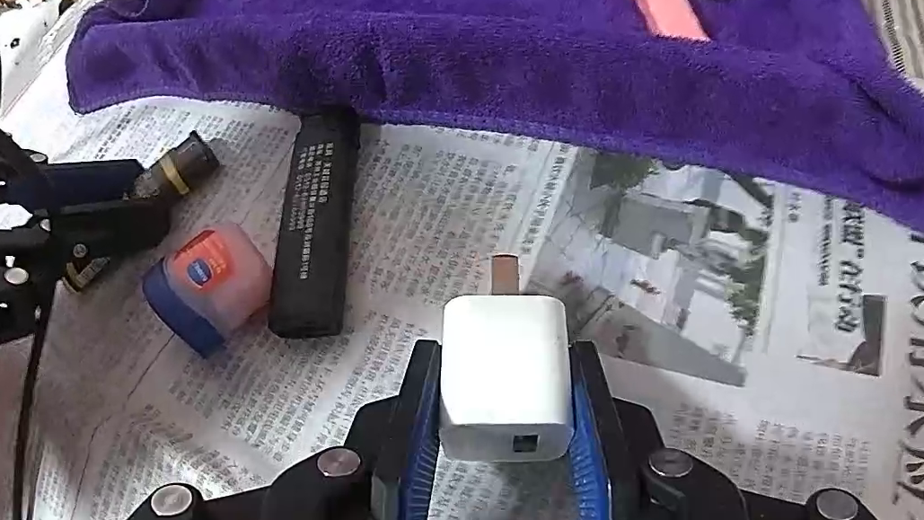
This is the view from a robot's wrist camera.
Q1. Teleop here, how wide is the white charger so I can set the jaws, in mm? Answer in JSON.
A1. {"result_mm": 25}

